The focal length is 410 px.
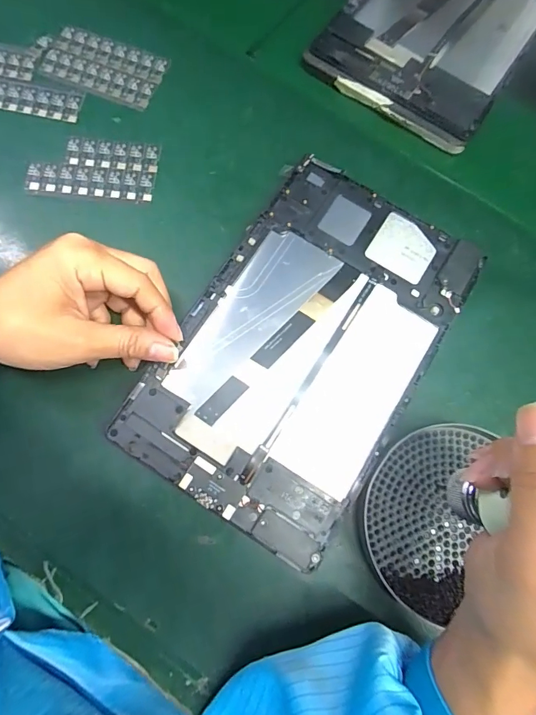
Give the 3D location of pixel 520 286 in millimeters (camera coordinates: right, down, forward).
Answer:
(186, -52, 303)

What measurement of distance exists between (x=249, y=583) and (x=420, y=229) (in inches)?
10.27

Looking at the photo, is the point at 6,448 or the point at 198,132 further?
the point at 198,132

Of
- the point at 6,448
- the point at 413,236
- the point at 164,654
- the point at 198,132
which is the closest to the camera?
the point at 164,654

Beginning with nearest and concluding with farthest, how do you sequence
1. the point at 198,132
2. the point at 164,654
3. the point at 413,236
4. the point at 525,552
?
the point at 525,552, the point at 164,654, the point at 413,236, the point at 198,132

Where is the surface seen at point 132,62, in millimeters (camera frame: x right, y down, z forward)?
(-110, -239, 334)

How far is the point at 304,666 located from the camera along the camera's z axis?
19.7cm

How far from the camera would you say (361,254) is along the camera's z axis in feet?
0.936

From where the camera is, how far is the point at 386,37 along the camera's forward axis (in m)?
0.343

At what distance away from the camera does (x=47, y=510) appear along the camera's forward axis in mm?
256

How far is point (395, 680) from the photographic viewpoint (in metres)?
0.173

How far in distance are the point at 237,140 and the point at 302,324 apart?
6.51 inches

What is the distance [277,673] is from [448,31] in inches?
18.55

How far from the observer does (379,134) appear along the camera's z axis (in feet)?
1.107

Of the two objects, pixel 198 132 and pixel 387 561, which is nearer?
pixel 387 561

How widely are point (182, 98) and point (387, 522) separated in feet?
1.152

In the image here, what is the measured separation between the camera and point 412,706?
16.4cm

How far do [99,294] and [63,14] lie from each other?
275 mm

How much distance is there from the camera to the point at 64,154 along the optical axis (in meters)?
0.314

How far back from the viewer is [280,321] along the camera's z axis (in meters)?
0.274

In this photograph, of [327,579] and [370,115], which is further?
[370,115]

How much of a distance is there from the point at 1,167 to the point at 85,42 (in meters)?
0.128

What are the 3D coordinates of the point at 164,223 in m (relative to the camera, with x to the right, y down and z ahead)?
(-0.076, -0.098, 0.303)
